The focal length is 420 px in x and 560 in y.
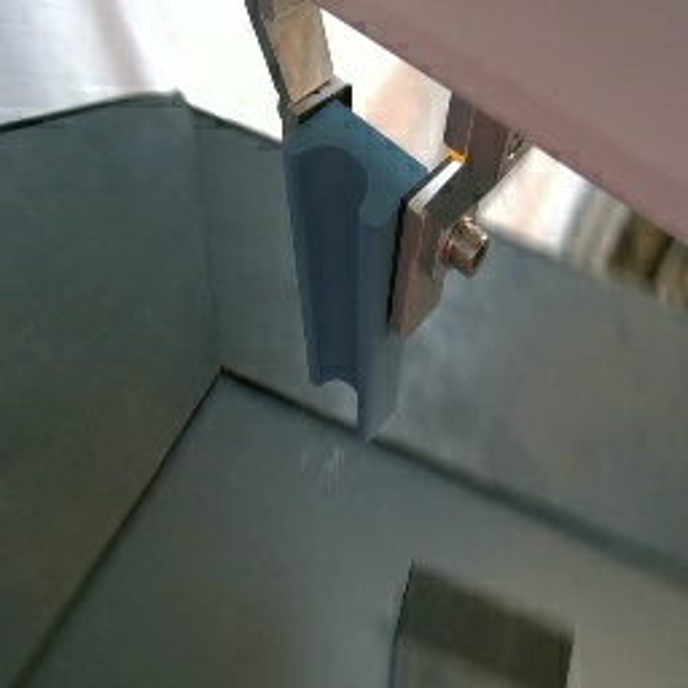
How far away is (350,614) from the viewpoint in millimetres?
304

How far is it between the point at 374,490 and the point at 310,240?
276 mm

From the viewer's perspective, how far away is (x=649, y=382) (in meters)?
0.433

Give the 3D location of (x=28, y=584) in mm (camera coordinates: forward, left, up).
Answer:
(240, 177, -103)

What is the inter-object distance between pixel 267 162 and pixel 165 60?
0.190m

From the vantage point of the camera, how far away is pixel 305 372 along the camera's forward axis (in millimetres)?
428

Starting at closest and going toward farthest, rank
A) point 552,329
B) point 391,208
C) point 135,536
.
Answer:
1. point 391,208
2. point 135,536
3. point 552,329

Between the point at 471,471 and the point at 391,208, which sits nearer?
the point at 391,208

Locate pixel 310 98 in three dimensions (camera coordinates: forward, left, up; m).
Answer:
(0.128, 0.008, 0.057)

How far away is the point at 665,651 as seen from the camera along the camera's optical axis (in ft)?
1.145

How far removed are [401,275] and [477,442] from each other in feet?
1.100

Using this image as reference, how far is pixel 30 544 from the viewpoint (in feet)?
0.804

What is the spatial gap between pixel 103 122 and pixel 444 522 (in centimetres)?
40.1

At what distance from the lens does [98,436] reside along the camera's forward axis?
295 mm

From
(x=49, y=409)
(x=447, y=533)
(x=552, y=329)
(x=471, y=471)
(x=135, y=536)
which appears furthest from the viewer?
(x=552, y=329)

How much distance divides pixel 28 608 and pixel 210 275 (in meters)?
0.270

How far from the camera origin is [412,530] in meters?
0.366

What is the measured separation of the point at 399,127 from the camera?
20.44 inches

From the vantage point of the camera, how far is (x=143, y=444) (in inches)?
12.90

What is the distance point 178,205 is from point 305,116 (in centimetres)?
33.6

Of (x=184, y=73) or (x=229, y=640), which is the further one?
(x=184, y=73)

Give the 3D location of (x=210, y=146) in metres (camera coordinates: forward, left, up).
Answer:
(0.468, 0.140, 0.168)

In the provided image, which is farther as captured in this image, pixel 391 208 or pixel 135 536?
pixel 135 536
